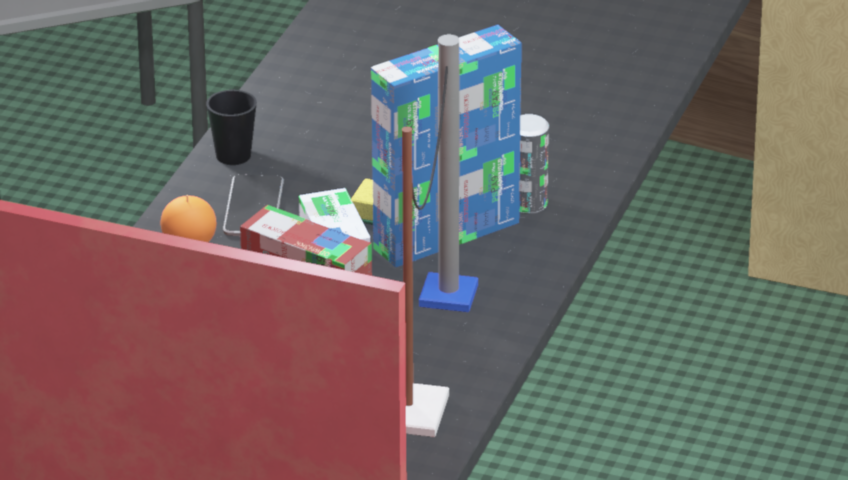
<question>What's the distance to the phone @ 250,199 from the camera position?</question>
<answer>5.40 meters</answer>
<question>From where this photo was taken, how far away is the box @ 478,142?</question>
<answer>5.25 meters</answer>
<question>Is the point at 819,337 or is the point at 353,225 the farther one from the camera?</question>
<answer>the point at 819,337</answer>
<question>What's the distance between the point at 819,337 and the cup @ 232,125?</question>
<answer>1.56 meters</answer>
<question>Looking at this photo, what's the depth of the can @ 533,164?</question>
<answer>5.33 meters</answer>
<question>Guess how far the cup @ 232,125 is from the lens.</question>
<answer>5.44 meters</answer>
